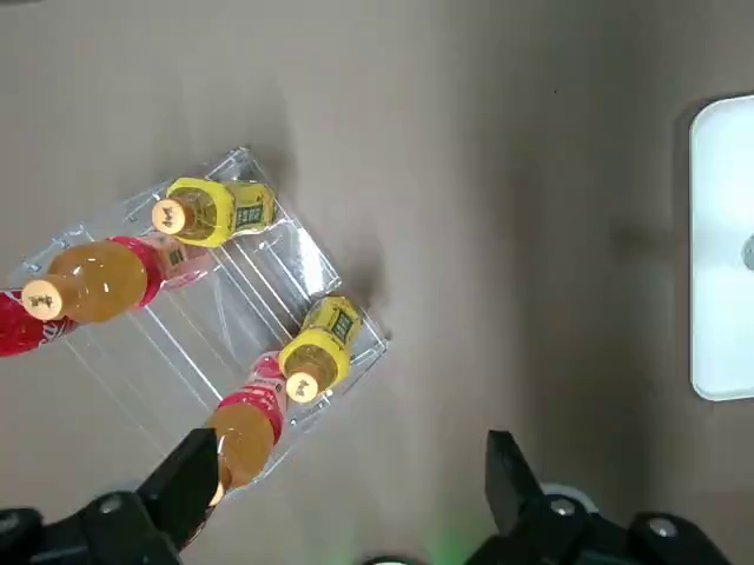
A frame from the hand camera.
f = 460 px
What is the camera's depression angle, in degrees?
78 deg
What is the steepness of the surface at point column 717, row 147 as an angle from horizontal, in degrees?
0 deg
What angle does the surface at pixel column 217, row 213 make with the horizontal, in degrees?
59 deg
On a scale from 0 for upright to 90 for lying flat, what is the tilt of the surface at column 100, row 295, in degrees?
18 deg
